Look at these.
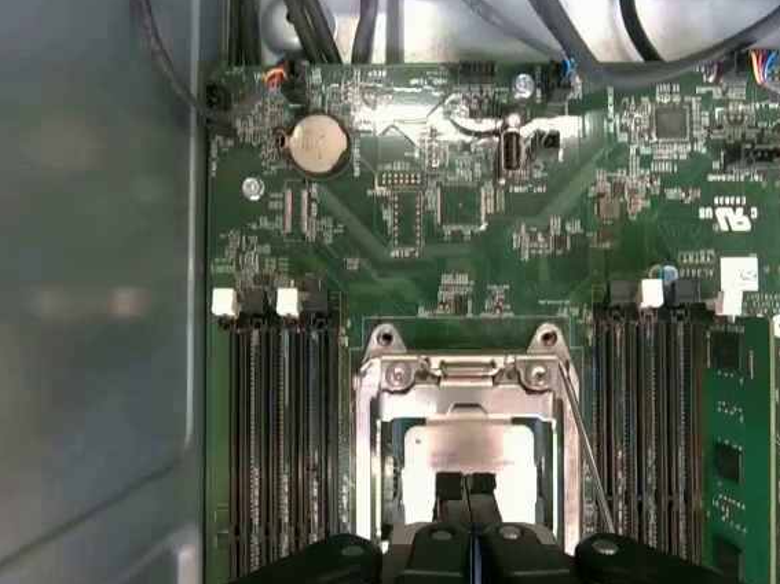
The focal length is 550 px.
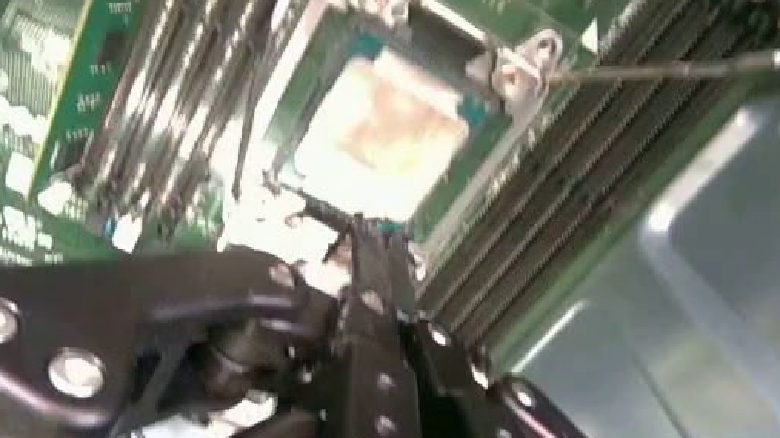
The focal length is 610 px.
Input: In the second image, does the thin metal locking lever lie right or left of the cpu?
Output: right
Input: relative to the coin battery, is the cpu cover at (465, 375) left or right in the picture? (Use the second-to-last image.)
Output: right
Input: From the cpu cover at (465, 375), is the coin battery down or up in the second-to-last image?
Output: up
